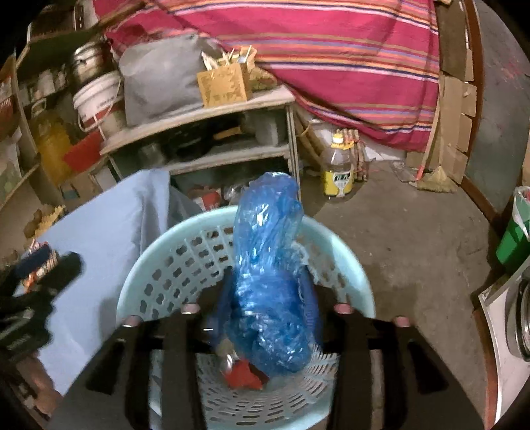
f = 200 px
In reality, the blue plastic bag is 4 centimeters wide.
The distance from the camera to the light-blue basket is 26 centimeters.
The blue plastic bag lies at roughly 8 centimeters from the camera.
